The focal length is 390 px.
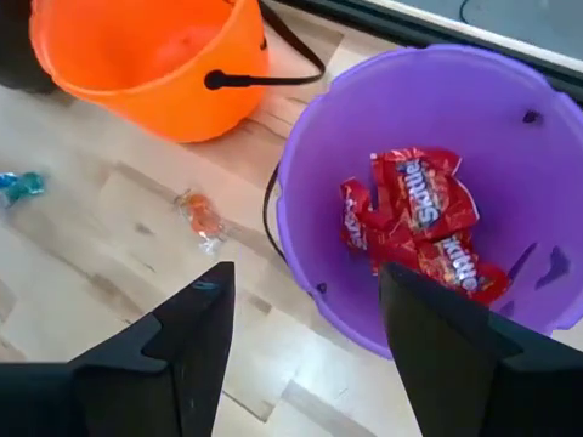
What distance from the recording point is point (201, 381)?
0.072 meters

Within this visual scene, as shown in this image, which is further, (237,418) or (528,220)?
(237,418)

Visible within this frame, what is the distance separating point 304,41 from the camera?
0.398 meters

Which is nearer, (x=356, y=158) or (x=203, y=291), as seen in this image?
(x=203, y=291)

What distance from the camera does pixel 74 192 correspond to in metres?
0.416

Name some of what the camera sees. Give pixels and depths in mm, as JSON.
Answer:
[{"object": "round purple plastic bucket", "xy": [572, 159], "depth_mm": 220}]

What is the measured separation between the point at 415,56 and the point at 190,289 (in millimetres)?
209

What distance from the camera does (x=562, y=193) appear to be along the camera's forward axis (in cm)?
23.3

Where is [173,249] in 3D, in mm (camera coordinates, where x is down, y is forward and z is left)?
(30, 380, 115)

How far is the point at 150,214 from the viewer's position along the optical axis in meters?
0.393

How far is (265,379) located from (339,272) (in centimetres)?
11.6

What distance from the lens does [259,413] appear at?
13.19 inches

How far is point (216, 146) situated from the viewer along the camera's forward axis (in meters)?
0.394

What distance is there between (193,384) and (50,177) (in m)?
0.444

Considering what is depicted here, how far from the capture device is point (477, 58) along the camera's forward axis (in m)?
0.227

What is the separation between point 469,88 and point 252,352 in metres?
0.266

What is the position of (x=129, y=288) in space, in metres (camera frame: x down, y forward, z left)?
(0.068, 0.381, 0.159)

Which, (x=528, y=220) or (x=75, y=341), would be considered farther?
(x=75, y=341)
